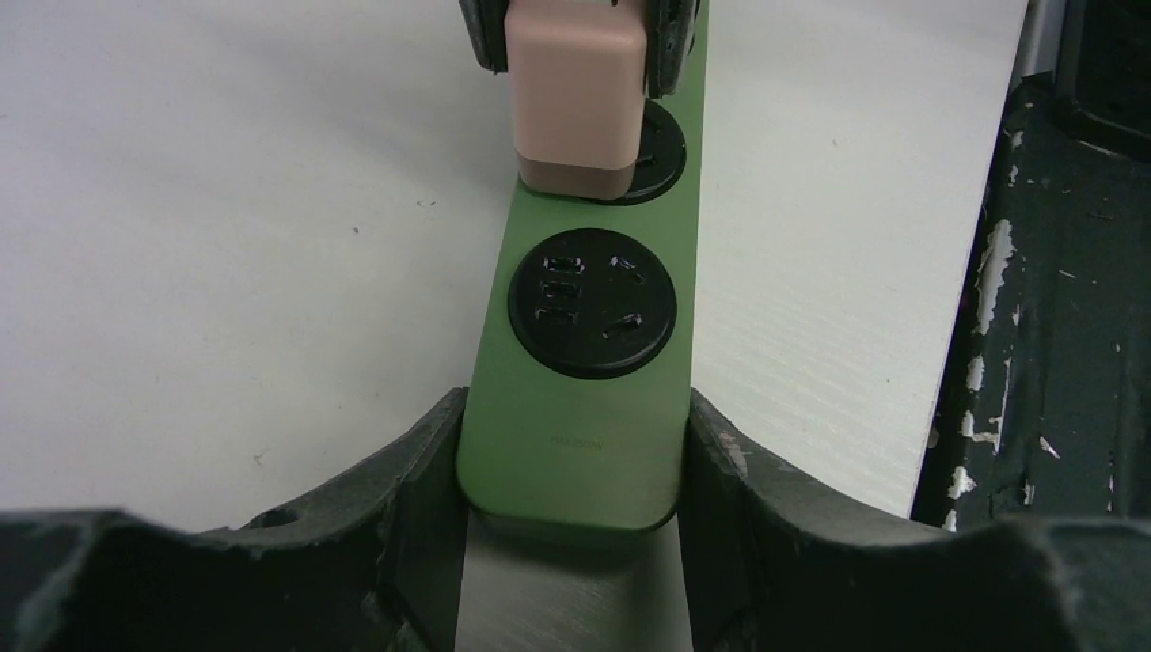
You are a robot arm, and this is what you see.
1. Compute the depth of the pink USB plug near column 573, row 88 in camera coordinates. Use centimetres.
10.7
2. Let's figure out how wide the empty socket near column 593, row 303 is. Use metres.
0.036
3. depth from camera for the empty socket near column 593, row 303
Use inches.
4.9
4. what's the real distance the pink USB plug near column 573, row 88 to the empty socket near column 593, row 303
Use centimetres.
4.3
